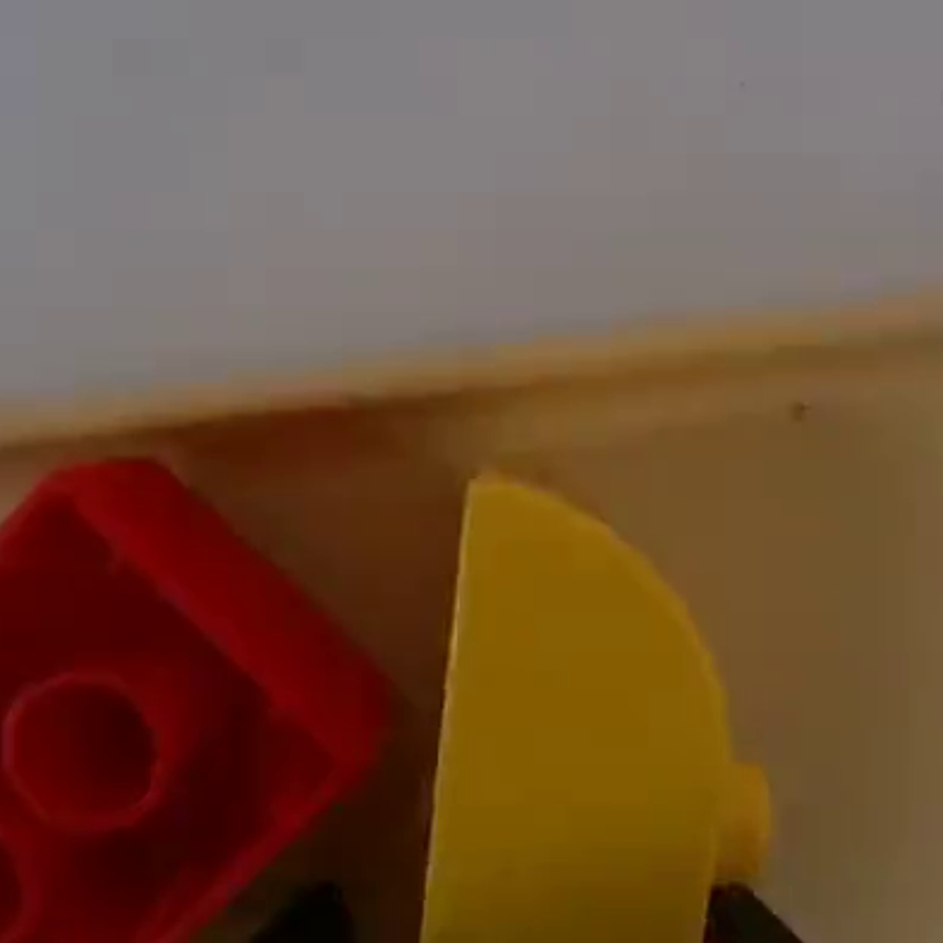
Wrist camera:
Operator: Tap the red brick at (x=68, y=791) on its right side, camera view. Does the red brick at (x=68, y=791) end up closer or farther, relative to the curved yellow block at (x=566, y=841)?
Robot: Farther
Operator: If the red brick at (x=68, y=791) and the curved yellow block at (x=566, y=841) traded places, would the curved yellow block at (x=566, y=841) then be on the left or right of the red brick at (x=68, y=791) in the photo?
Robot: Left
